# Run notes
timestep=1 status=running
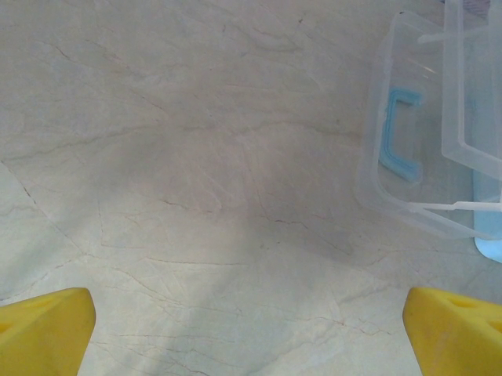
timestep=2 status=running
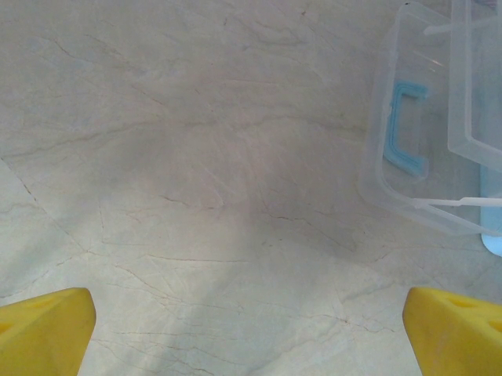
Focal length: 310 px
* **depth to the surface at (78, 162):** 10.8 inches
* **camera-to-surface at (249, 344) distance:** 10.2 inches
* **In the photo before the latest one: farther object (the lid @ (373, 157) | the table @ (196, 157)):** the lid
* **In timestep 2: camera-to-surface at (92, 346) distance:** 9.1 inches
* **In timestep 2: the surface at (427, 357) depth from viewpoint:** 3.3 inches
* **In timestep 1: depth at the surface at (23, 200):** 10.0 inches
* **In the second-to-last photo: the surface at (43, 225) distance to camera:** 9.9 inches
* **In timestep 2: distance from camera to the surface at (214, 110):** 12.8 inches
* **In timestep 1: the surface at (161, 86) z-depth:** 12.8 inches
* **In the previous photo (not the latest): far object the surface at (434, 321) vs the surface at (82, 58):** the surface at (82, 58)
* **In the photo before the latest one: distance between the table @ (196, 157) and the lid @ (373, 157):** 8.2 inches
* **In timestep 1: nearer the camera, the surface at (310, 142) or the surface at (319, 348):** the surface at (319, 348)
